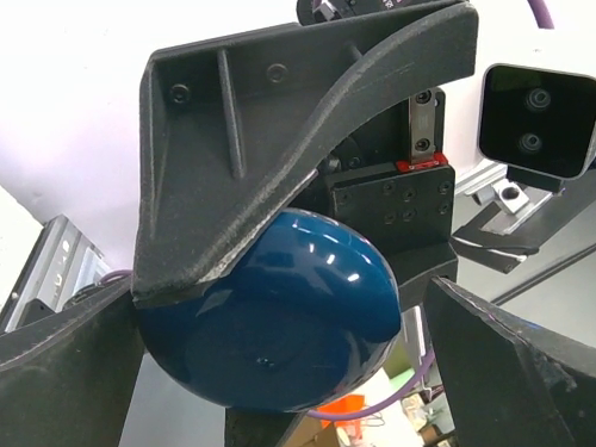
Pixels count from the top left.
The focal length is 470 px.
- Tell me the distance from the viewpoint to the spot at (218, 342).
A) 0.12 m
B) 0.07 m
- A
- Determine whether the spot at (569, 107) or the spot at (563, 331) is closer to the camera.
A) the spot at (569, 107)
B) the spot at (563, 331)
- A
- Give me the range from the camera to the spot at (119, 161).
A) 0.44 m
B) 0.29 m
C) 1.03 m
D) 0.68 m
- D
